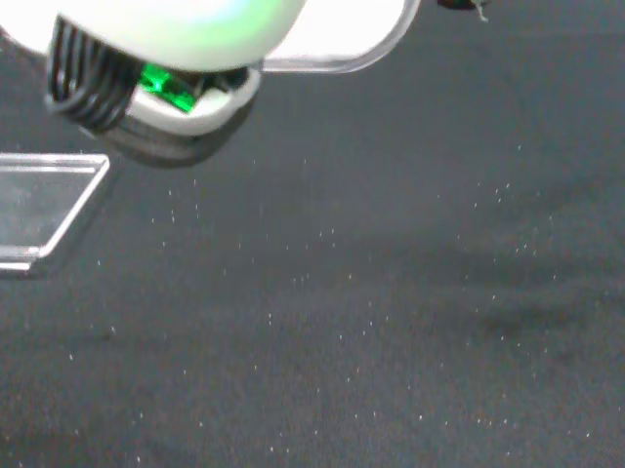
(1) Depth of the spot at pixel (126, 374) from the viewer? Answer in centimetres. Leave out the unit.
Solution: 23.7
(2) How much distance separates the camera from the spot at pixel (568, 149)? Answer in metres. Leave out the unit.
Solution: 0.368
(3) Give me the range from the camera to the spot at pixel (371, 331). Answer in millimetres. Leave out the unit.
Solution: 252
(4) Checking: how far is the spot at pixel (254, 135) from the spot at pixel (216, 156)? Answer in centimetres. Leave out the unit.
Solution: 3.5
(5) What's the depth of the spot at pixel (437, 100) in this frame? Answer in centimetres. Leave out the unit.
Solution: 42.9
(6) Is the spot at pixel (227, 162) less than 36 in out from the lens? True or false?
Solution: true
